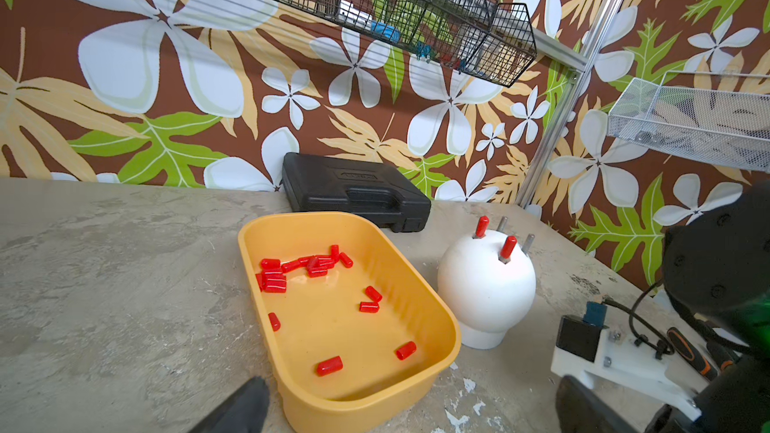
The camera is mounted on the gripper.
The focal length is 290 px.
Question: How close are the fingertips to the black case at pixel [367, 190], distance-wise? A rough figure will do. Reply in plain English.
Answer: Roughly 43cm.

Question: I'm trying to aim at the yellow tray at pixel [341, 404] — tell me the sideways and up/down shift. A rough figure will do. Reply in plain English.
Answer: Jog 5cm left and 9cm down.

Question: Teleop check — nudging the hand 3cm forward, would it still be short of the yellow tray? (yes/no)
Answer: Yes

